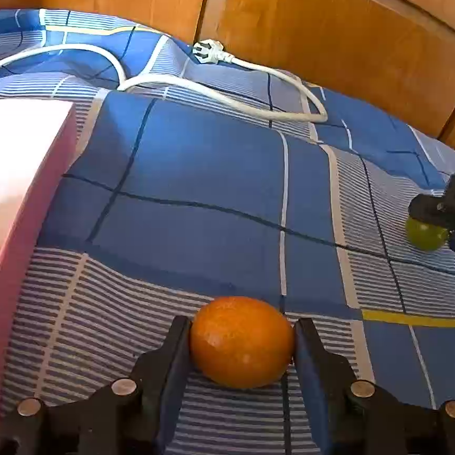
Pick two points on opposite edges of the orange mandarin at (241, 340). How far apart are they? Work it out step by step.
Real size ≈ 3.3 cm
Edge pixels: (241, 296), (241, 389)
Size in pixels = 389 − 296 = 93 px
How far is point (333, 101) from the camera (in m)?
0.338
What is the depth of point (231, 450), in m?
0.097
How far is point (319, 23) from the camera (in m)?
0.318
